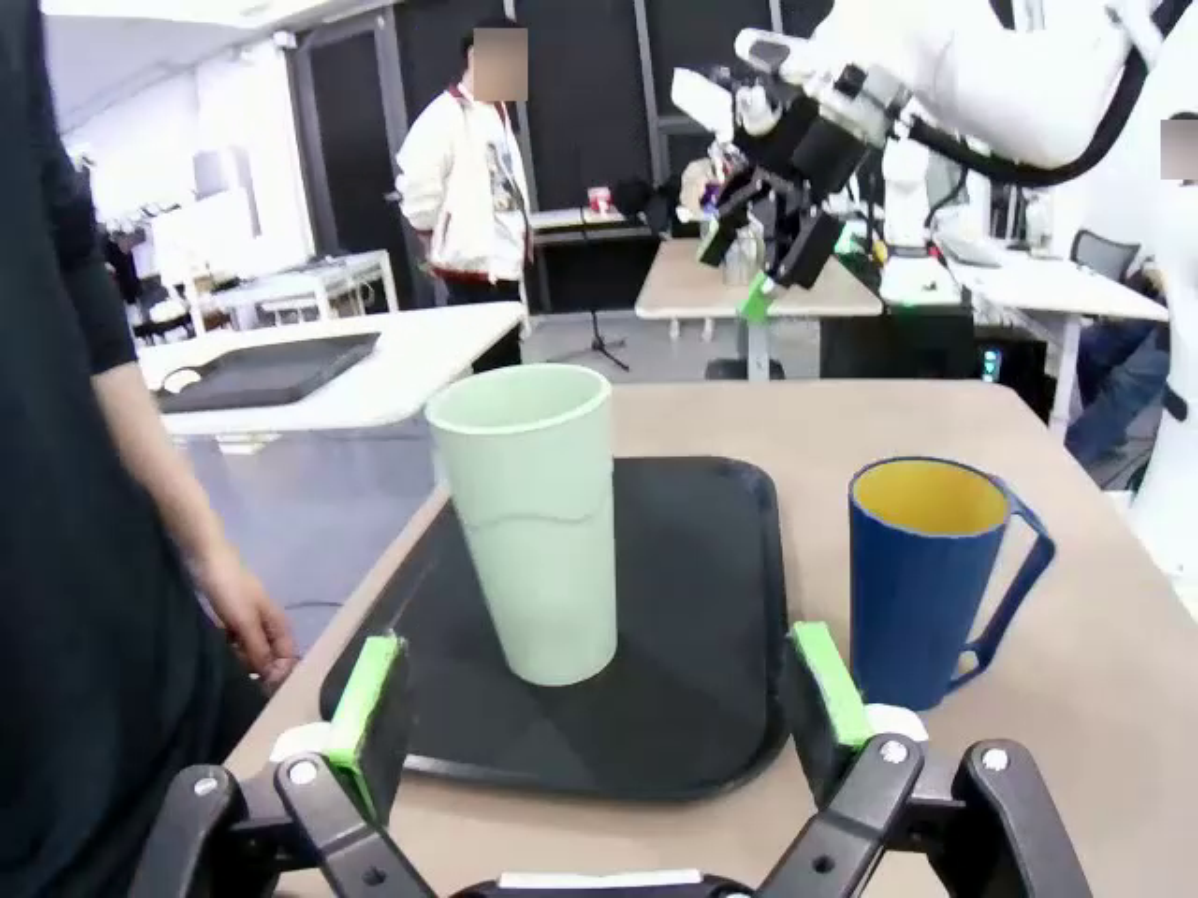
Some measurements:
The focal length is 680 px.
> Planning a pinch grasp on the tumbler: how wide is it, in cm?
7.4 cm
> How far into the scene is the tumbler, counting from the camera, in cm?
30.6 cm
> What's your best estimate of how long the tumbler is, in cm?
17.1 cm
